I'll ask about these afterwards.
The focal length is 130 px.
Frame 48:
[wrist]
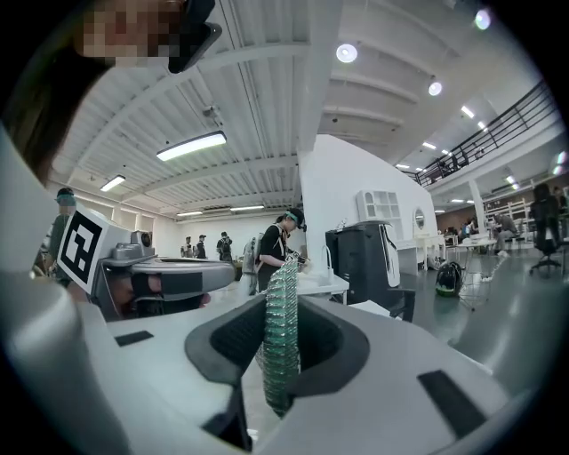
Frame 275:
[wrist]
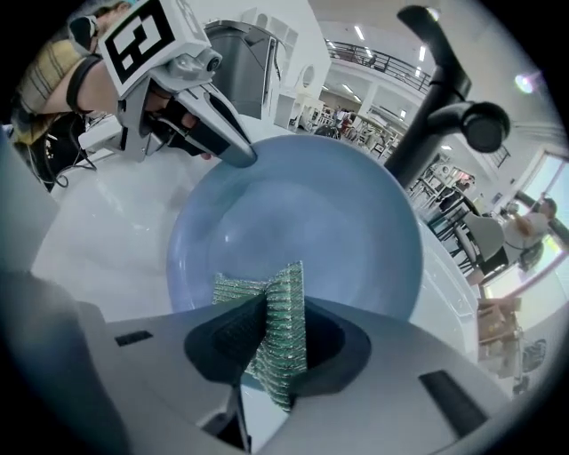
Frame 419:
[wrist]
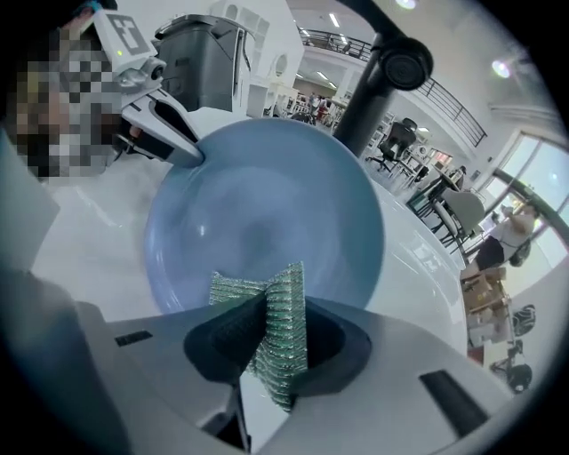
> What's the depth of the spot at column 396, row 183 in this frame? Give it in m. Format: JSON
{"answer_m": 2.17}
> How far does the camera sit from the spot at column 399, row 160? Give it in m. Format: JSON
{"answer_m": 1.93}
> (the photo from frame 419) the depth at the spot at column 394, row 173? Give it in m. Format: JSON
{"answer_m": 2.39}
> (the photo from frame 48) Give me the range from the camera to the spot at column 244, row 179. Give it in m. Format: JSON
{"answer_m": 3.18}
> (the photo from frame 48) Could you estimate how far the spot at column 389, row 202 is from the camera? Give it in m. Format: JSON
{"answer_m": 2.51}
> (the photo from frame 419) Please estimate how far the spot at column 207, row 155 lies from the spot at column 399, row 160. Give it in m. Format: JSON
{"answer_m": 3.23}
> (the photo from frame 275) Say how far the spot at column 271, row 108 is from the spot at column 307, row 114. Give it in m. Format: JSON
{"answer_m": 2.28}
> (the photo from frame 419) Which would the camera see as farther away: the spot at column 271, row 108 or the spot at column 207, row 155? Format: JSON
{"answer": "spot at column 271, row 108"}
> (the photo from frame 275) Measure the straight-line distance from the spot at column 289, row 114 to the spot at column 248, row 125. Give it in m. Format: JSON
{"answer_m": 2.62}
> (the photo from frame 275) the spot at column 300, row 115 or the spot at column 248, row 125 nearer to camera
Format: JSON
{"answer": "spot at column 248, row 125"}
